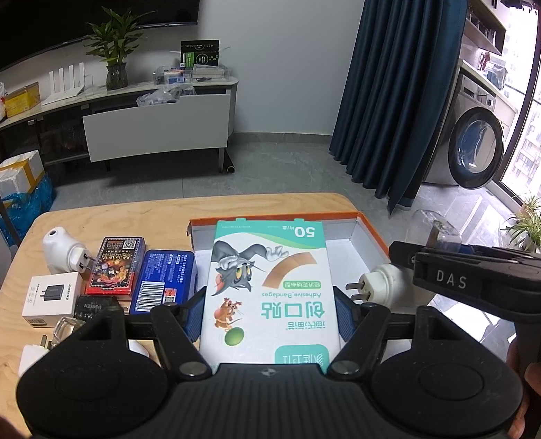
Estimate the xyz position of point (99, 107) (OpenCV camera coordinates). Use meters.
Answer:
(-0.734, -0.495, 0.858)

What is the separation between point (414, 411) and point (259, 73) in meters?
1.574

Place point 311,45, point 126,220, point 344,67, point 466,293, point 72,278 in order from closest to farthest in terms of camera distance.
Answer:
point 466,293 → point 72,278 → point 126,220 → point 311,45 → point 344,67

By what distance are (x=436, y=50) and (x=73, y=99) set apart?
161.8 cm

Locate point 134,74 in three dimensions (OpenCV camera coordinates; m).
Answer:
(-0.740, -0.806, 1.100)

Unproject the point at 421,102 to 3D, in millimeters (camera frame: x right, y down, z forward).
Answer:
(665, -528, 916)

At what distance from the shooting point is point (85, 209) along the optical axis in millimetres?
359

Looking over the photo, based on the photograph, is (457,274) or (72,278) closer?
(457,274)

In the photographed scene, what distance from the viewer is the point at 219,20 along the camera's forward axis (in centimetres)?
105.0

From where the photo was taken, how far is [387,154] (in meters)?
1.203

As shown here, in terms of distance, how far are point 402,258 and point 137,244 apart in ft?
0.956

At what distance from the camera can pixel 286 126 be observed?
1.617m

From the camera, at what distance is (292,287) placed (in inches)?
5.26

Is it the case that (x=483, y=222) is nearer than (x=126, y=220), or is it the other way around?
(x=126, y=220)

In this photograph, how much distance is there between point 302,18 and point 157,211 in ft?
4.629

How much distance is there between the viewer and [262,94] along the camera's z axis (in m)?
1.428

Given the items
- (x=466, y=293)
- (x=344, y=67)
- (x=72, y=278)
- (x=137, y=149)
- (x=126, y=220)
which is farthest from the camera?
(x=344, y=67)

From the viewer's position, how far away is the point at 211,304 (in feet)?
0.413

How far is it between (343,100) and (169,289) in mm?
1528

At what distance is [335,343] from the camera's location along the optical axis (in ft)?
0.370

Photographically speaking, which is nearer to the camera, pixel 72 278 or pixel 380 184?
pixel 72 278

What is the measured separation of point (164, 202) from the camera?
0.397 m

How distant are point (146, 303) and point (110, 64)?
1184 millimetres
